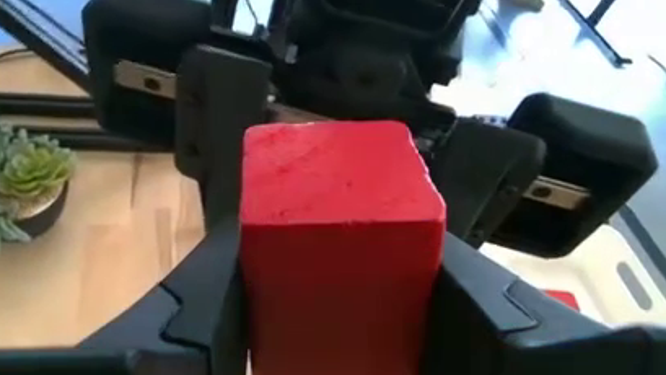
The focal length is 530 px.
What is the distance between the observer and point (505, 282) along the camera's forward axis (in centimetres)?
8.0

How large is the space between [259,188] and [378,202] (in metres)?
0.018

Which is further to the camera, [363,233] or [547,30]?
[547,30]

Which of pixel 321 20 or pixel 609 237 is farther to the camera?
pixel 609 237

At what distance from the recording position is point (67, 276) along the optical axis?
500 millimetres

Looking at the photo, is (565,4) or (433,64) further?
(565,4)

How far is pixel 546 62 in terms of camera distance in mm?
2933

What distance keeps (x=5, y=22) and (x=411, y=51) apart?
1.442ft

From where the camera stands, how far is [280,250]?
7.5 cm

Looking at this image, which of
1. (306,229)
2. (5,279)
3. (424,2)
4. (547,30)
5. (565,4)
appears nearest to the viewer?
(306,229)

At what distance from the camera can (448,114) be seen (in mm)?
189

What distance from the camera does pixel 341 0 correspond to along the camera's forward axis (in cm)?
17.0

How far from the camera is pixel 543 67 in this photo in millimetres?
2876

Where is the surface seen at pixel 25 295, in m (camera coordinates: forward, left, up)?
(0.475, 0.292, -0.104)

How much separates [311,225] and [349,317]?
0.059 ft

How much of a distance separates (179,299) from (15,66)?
727 millimetres

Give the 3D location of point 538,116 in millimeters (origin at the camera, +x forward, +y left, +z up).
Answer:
(177, -65, 23)

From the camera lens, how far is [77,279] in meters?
0.502

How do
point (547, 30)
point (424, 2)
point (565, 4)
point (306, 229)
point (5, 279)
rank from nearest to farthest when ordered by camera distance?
1. point (306, 229)
2. point (424, 2)
3. point (5, 279)
4. point (547, 30)
5. point (565, 4)

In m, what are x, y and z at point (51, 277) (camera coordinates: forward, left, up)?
(0.494, 0.276, -0.089)

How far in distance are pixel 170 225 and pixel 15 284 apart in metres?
0.164

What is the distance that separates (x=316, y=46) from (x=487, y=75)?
2658 millimetres

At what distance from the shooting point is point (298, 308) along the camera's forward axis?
0.081 meters
